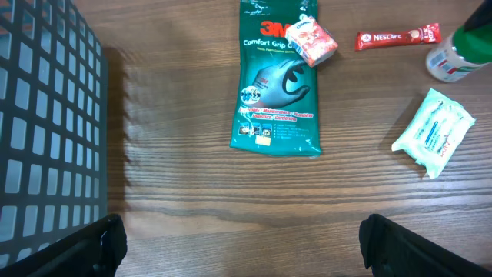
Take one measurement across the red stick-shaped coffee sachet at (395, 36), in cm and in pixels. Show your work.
Real size ~ 15.2 cm
Endpoints: (356, 41), (440, 32)
Apparent size = sqrt((440 - 356)**2 + (41 - 32)**2) = 84 px
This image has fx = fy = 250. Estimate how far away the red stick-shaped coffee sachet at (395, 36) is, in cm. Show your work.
Depth = focal length * real size / apparent size = 250 * 15.2 / 84 = 45.2 cm
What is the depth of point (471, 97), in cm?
41.3
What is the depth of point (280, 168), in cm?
38.7
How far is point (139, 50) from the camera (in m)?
0.44
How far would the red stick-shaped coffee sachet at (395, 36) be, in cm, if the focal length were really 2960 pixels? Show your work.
Depth = focal length * real size / apparent size = 2960 * 15.2 / 84 = 535.6 cm
